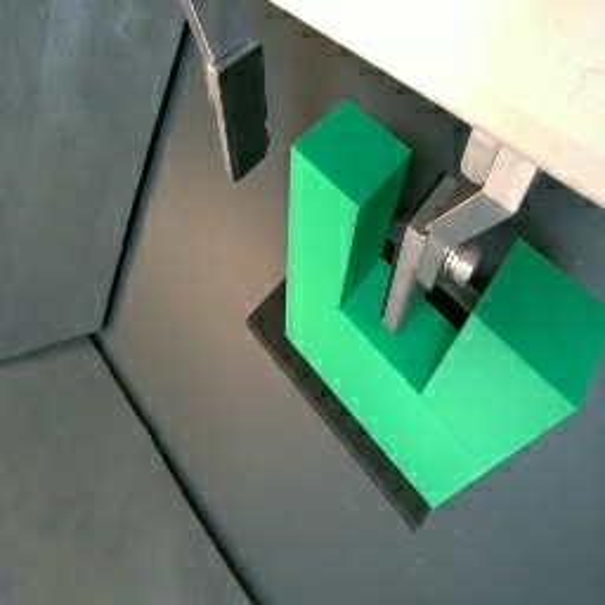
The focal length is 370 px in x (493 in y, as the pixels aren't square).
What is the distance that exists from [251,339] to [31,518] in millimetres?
214

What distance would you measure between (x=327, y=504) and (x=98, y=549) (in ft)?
0.609

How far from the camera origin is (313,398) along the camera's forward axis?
0.195m

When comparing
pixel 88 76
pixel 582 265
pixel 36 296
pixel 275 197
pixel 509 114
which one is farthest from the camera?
pixel 36 296

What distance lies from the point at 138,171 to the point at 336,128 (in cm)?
21.5

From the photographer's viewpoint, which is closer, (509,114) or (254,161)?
(509,114)

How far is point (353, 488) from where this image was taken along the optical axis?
229 mm

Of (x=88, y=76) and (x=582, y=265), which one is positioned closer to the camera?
(x=582, y=265)

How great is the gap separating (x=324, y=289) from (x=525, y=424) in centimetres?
7.8

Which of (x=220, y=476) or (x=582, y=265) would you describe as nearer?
(x=582, y=265)

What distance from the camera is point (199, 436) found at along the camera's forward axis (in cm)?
29.4

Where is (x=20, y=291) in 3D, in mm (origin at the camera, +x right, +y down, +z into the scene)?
(-238, -7, 315)

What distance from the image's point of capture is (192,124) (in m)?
0.271

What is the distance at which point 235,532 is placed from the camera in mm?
283

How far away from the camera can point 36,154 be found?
0.277 meters

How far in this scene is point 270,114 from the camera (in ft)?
0.776

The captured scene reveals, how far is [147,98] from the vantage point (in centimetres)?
27.2

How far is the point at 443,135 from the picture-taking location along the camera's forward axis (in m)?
0.187

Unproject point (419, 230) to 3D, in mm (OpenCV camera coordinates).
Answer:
(35, -15, 106)

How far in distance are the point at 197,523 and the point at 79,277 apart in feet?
0.610

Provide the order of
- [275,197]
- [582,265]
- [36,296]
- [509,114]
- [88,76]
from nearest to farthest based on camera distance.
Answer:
[509,114]
[582,265]
[275,197]
[88,76]
[36,296]

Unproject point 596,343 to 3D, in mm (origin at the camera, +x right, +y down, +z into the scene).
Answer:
(81, 9, 99)

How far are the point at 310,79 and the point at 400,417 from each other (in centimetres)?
15.6
